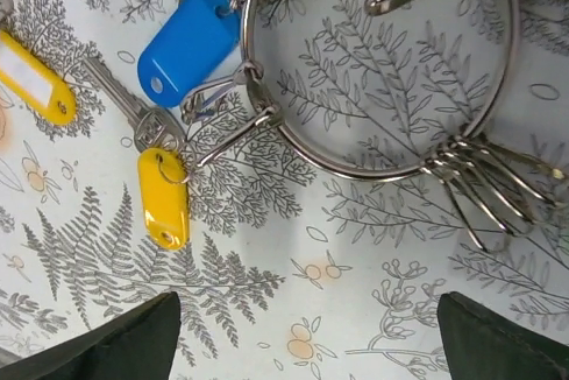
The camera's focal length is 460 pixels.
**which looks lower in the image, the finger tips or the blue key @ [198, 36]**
The finger tips are lower in the image.

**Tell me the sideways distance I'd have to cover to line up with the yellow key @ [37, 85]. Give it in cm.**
11.7 cm left, more or less.

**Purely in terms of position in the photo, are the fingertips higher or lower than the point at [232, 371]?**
The fingertips are higher in the photo.

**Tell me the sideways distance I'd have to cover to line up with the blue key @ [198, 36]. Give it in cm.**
3.8 cm left, more or less.

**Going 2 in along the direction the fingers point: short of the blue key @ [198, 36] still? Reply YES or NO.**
YES.

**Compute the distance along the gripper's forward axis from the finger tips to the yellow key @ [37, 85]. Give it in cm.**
Still 9.2 cm.

